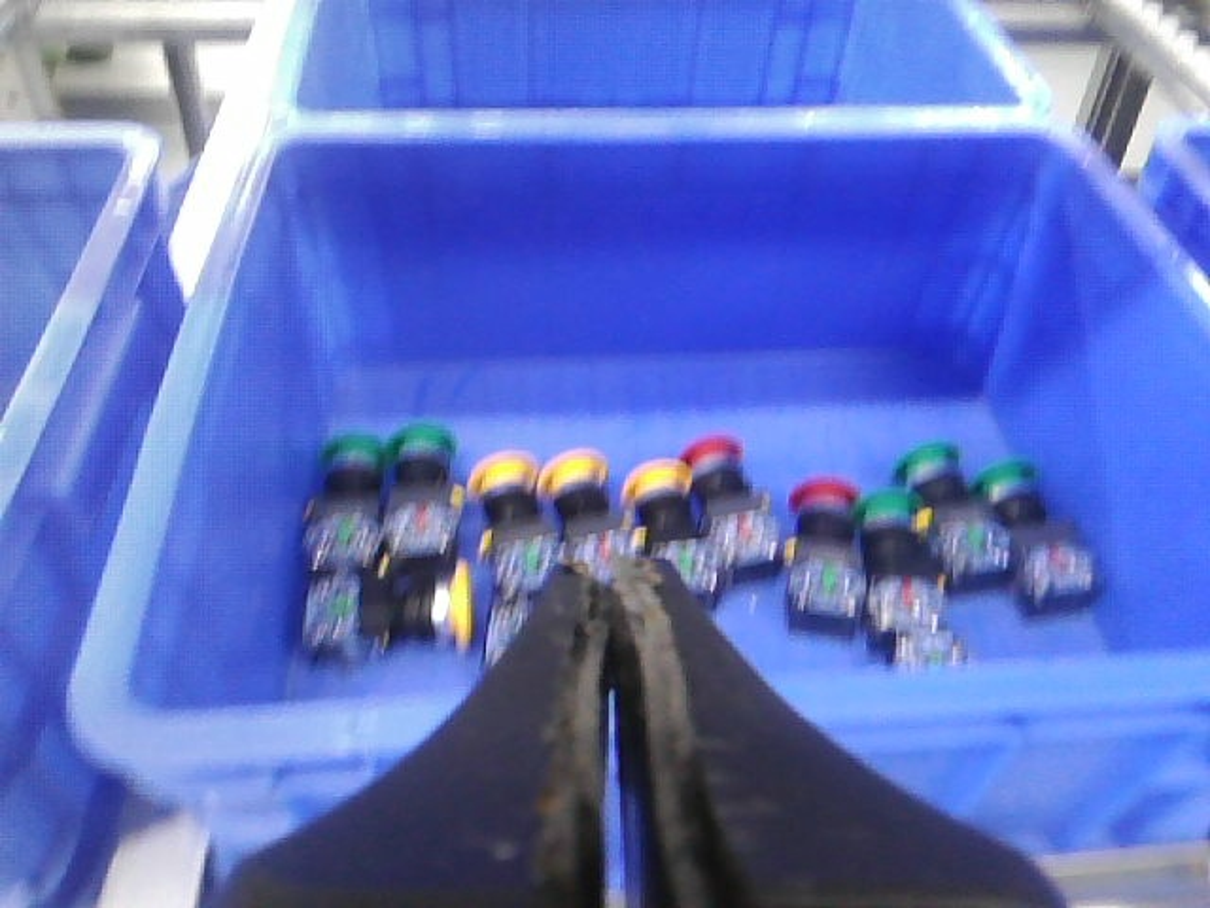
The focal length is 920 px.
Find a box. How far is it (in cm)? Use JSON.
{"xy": [360, 55], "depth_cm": 68.5}
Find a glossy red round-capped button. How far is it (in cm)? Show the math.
Pixel: (829, 487)
Edge pixels: (790, 497), (855, 487)
Span in pixels = sqrt((855 - 790)**2 + (497 - 487)**2) = 66 px
Physical span ~ 3.4 cm
Distance from the camera = focal length * physical span / span in pixels = 920 * 3.4 / 66 = 47.4 cm
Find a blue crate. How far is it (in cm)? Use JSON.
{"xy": [89, 297], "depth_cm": 37.6}
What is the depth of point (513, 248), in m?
0.517
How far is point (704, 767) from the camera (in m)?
0.069
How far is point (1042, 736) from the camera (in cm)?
29.4
